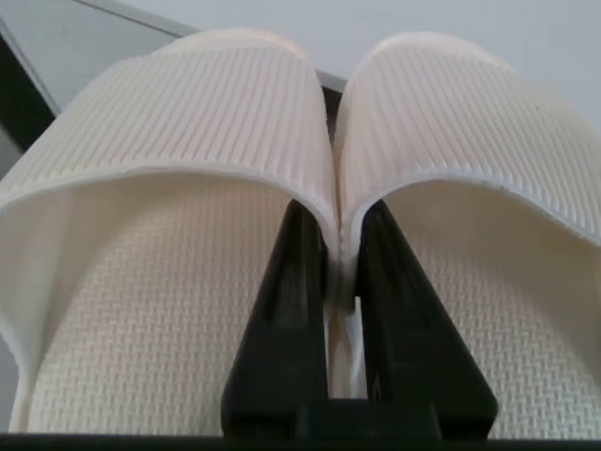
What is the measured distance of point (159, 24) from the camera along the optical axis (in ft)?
1.104

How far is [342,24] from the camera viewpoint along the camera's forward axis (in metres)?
0.344

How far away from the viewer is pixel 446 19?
1.144 feet

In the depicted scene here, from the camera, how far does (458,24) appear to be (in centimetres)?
34.8

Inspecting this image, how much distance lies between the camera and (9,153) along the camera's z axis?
73.6 centimetres
